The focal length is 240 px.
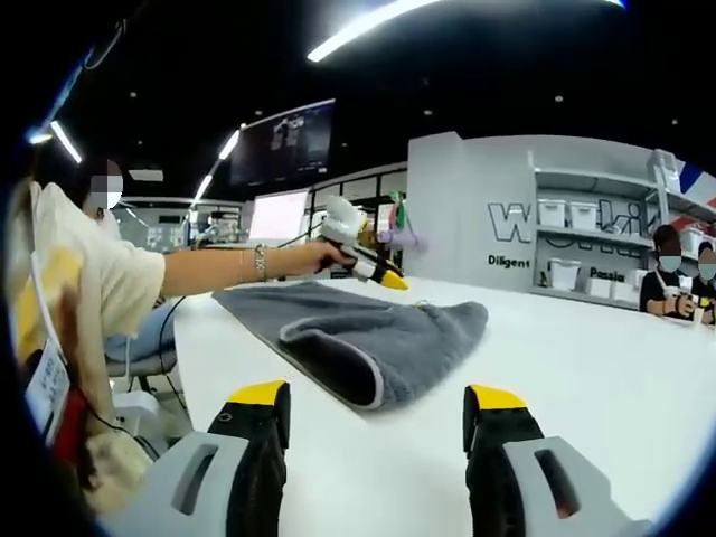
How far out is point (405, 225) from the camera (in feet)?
9.064

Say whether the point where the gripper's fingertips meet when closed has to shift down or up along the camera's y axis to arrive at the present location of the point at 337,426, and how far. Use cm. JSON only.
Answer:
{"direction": "down", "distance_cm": 4.7}

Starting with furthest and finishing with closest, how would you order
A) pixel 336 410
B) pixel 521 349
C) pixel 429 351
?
1. pixel 521 349
2. pixel 429 351
3. pixel 336 410

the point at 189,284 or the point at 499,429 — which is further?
the point at 189,284

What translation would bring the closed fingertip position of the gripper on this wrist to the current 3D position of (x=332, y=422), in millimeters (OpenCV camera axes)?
(-39, 46, 17)

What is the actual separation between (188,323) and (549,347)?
567 millimetres

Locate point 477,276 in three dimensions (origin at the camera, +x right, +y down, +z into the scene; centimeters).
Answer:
(126.7, -4.1, 266.9)

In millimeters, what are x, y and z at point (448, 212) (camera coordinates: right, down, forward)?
(949, -855, 2776)

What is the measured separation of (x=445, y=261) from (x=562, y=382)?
2.774 metres

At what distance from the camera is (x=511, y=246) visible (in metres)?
2.389

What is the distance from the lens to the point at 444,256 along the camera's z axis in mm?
2843

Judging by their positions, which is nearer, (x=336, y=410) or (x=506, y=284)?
(x=336, y=410)

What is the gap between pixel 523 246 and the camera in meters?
2.302

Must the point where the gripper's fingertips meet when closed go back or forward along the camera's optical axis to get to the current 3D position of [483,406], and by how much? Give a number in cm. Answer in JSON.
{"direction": "back", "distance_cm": 5.1}

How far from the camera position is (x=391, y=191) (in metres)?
4.160

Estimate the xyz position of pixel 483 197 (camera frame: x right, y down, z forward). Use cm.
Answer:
(136.2, -101.1, 254.0)

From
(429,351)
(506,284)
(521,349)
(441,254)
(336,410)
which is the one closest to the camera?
(336,410)

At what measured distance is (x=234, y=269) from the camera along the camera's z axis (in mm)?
362

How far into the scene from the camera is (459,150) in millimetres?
2607

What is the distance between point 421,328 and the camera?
327 millimetres

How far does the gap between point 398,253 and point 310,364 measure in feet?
9.939

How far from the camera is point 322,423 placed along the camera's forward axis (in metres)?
0.142

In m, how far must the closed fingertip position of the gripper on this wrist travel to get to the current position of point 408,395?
0.056

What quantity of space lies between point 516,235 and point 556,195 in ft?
2.359

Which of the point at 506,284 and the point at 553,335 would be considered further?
the point at 506,284

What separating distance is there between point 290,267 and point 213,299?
0.240 metres

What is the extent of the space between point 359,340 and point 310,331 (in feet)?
0.223
